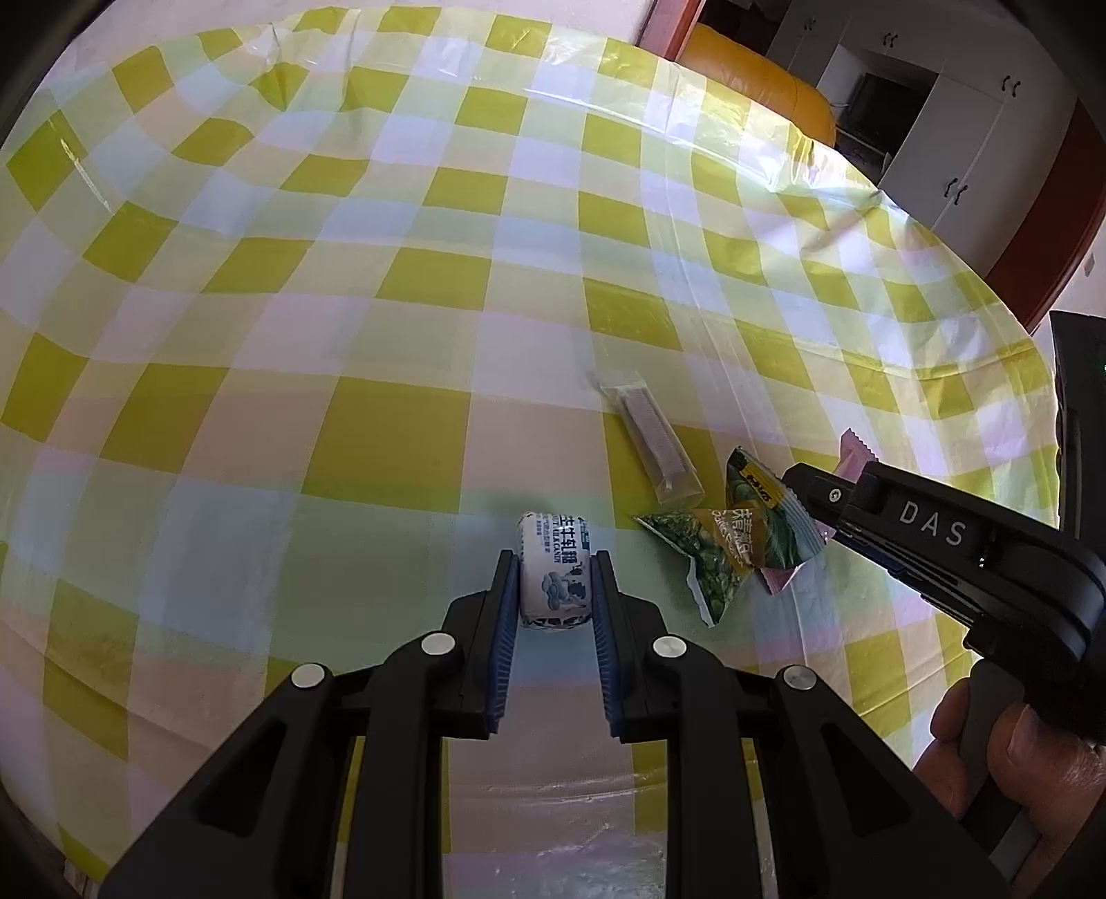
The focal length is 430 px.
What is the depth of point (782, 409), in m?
0.23
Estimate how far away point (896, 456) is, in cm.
25.0
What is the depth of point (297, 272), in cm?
18.9
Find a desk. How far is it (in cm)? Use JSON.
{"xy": [388, 443], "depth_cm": 15.0}
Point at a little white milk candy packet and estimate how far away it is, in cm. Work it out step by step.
Pixel: (554, 579)
Edges: (554, 515), (556, 629)
Apparent span = sqrt((556 - 554)^2 + (629 - 515)^2) = 114 px
True span: about 3.3 cm
Depth = focal length * true span / apparent span = 430 * 3.3 / 114 = 12.4 cm
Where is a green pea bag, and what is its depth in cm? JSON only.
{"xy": [733, 547], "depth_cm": 13.8}
